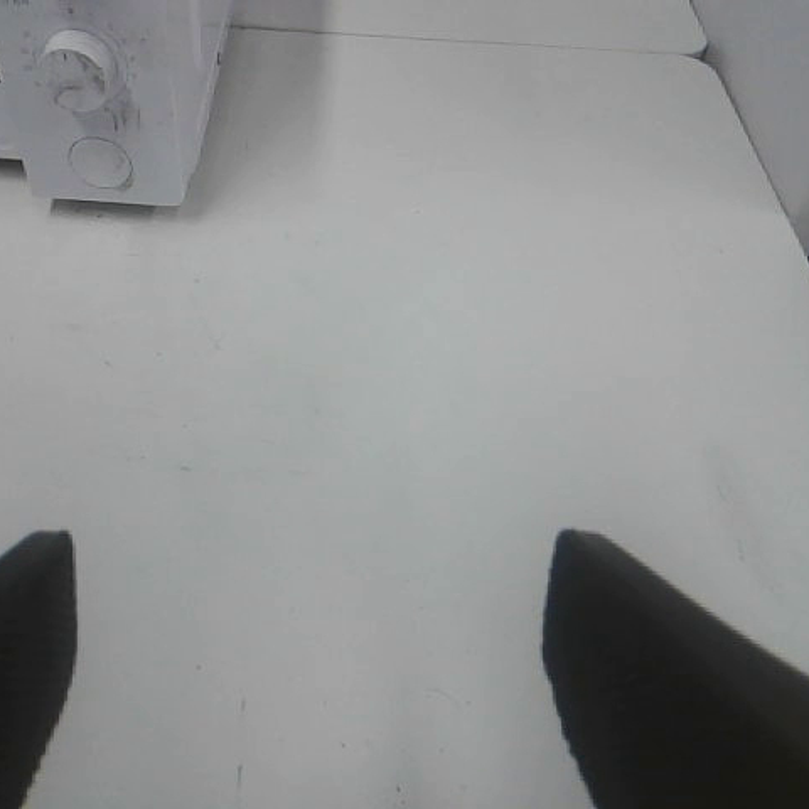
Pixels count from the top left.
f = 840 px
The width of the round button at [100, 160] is 0.036 m.
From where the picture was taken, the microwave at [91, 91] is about 0.440 m away.
